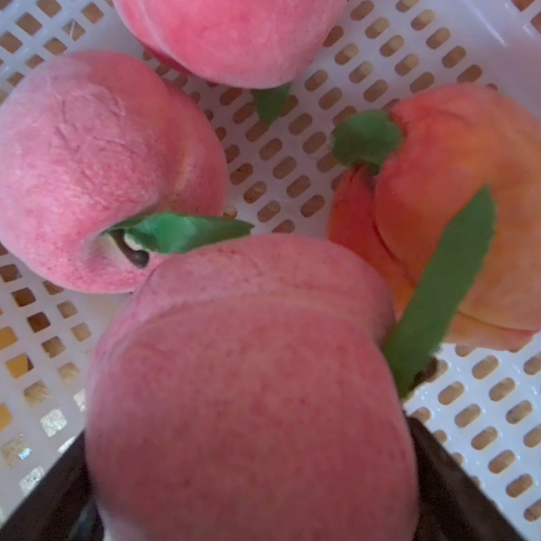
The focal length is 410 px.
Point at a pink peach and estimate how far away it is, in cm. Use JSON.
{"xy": [252, 465], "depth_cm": 6.8}
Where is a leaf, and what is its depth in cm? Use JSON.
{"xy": [358, 152], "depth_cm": 13.4}
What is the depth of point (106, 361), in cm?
8.2
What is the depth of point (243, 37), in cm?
11.5
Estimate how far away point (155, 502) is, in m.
0.069
